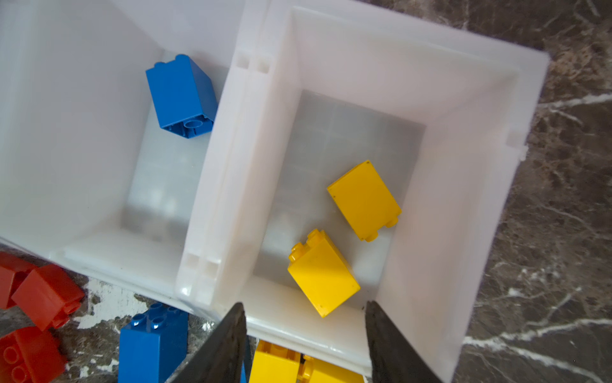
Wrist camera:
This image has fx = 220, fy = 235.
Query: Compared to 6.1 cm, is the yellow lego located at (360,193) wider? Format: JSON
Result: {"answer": false}
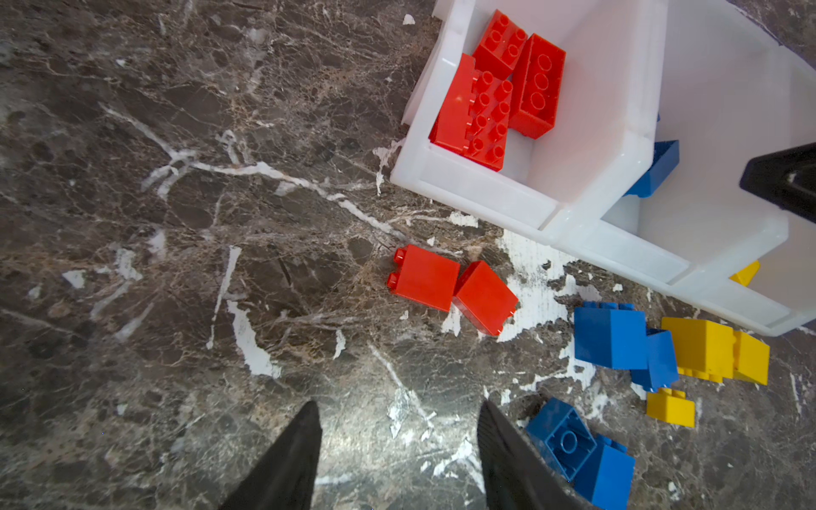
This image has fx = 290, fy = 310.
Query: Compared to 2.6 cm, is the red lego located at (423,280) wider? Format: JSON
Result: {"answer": true}
